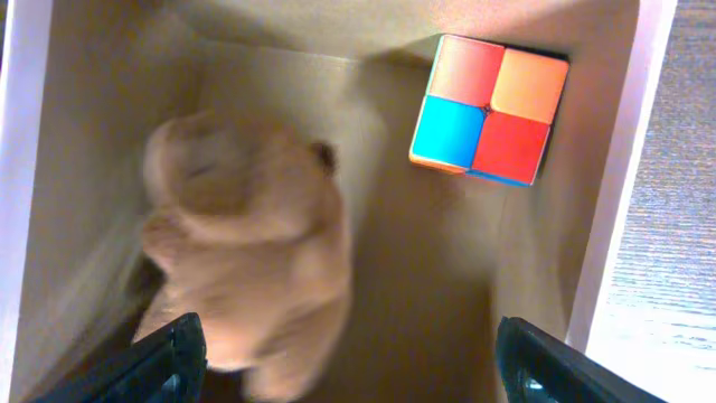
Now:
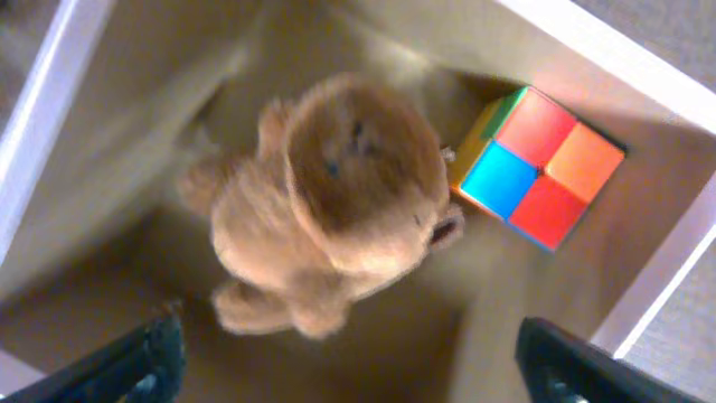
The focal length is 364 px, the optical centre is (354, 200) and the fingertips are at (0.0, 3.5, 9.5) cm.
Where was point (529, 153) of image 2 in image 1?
[468, 95]
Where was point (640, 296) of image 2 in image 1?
[610, 192]
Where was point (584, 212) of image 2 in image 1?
[549, 133]
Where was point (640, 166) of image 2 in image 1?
[583, 65]
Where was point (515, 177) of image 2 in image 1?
[462, 124]
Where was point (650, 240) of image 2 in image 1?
[606, 134]
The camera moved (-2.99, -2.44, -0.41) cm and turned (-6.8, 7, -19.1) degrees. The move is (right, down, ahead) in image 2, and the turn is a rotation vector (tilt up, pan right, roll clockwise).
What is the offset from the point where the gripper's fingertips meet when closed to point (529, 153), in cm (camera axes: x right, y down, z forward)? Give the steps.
In image 1: (468, 95)
Lens distortion: small
With the camera's turn undone = (468, 95) rotated by (6.8, -7, 19.1) degrees = (459, 88)
Parallax in x = 459 - 529 = -70 px
Pixels from centre = 459 - 354 = 105 px
Depth = (focal length * move right - pixels from centre * move ahead) / parallax = (364 * (-2.99) - 105 * (-0.41)) / (-70) = (-1088.36 - (-43.05)) / (-70) = -1045.31 / (-70) = 14.9 cm
Right of the camera = (x - centre x) * depth / focal length = (529 - 354) * 14.9 / 364 = 7.2 cm
Down from the camera = (y - centre y) * depth / focal length = (153 - 200) * 14.9 / 364 = -1.9 cm
From the fingertips = (right, down, depth) - fingertips = (7.2, -1.9, 14.9) - (0.0, 3.5, 9.5) = (7.2, -5.4, 5.4) cm
If I closed now, would that point be between the fingertips? no
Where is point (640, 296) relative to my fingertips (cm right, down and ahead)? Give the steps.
In image 1: (610, 192)
Lens distortion: small
With the camera's turn undone = (610, 192) rotated by (6.8, -7, 19.1) degrees = (545, 223)
Parallax in x = 545 - 640 = -95 px
Pixels from centre = 545 - 354 = 191 px
Depth = (focal length * move right - pixels from centre * move ahead) / parallax = (364 * (-2.99) - 191 * (-0.41)) / (-95) = (-1088.36 - (-78.31)) / (-95) = -1010.05 / (-95) = 10.6 cm
Right of the camera = (x - centre x) * depth / focal length = (640 - 354) * 10.6 / 364 = 8.3 cm
Down from the camera = (y - centre y) * depth / focal length = (296 - 200) * 10.6 / 364 = 2.8 cm
From the fingertips = (right, down, depth) - fingertips = (8.3, 2.8, 10.6) - (0.0, 3.5, 9.5) = (8.3, -0.7, 1.1) cm
If I closed now, would that point be between the fingertips? no
